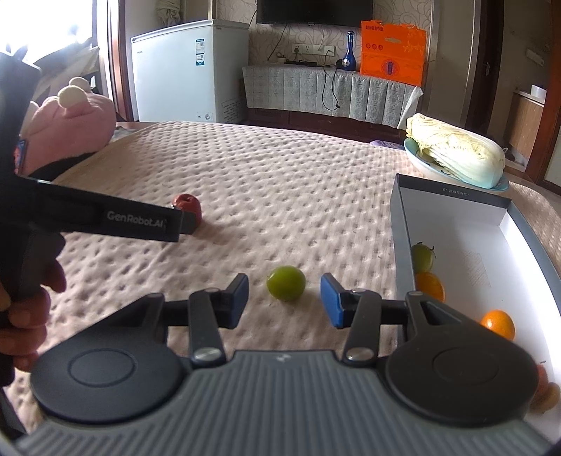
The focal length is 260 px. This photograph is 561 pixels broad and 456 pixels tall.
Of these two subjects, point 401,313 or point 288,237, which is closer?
point 401,313

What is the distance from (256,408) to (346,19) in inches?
83.61

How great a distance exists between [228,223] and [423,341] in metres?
0.228

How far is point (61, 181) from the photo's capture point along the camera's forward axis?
0.337 meters

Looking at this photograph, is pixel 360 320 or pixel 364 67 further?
pixel 364 67

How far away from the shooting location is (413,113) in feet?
4.604

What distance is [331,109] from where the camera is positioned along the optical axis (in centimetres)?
155.1

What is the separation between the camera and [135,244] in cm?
23.0

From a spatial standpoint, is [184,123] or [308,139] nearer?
[308,139]

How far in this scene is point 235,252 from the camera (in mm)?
229

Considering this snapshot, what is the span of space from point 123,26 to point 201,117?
120.8 cm

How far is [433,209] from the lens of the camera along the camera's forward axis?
0.272m

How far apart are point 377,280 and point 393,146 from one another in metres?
1.550

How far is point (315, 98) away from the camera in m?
1.603

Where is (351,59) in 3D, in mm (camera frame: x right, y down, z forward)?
(484, -1129, 1593)

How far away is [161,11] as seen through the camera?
165.5 centimetres

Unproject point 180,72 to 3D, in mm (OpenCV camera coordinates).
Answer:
(-742, -1025, 1553)
